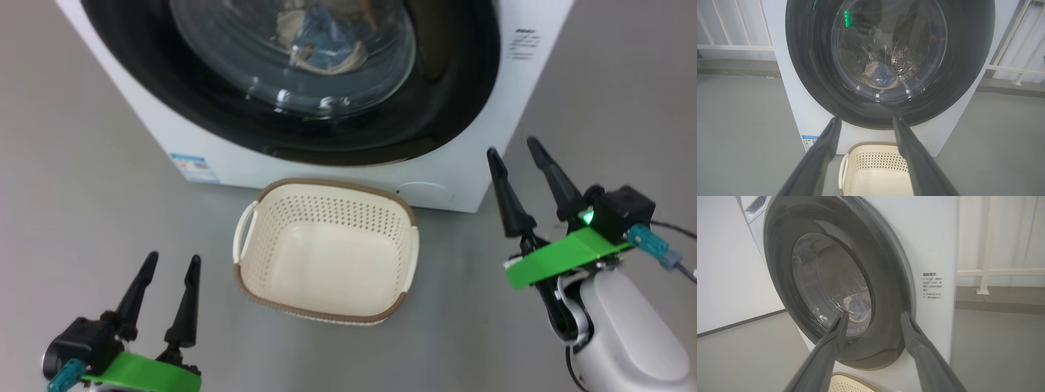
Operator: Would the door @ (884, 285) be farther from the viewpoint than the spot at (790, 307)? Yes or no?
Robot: No.
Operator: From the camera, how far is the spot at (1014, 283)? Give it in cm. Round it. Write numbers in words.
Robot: Ninety-three centimetres.
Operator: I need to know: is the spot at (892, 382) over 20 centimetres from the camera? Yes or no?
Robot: Yes.
